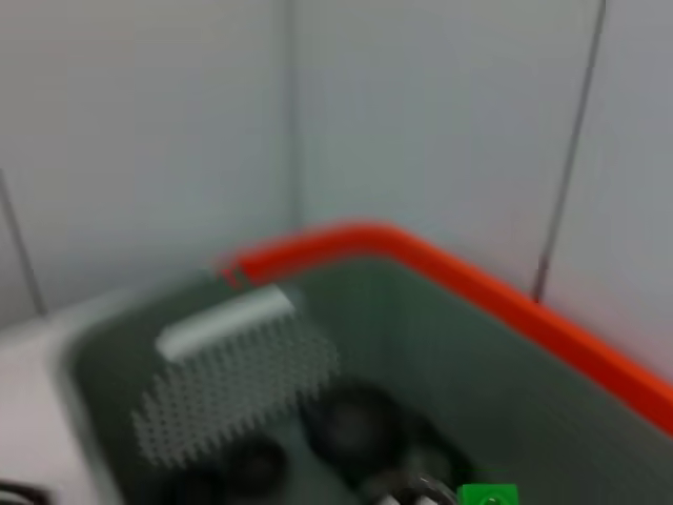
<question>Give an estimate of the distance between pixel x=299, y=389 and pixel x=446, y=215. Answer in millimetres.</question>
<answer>I get 191 mm.</answer>
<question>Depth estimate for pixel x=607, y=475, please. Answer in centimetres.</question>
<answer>Roughly 38.8 cm from the viewpoint.</answer>
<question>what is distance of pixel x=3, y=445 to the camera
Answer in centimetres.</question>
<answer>About 51.7 cm from the camera.</answer>
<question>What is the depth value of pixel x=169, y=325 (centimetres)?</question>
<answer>42.2 cm, roughly.</answer>
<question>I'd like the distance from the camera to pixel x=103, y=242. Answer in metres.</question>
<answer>Approximately 0.753 m.</answer>
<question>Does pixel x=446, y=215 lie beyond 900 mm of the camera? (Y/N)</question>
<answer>N</answer>
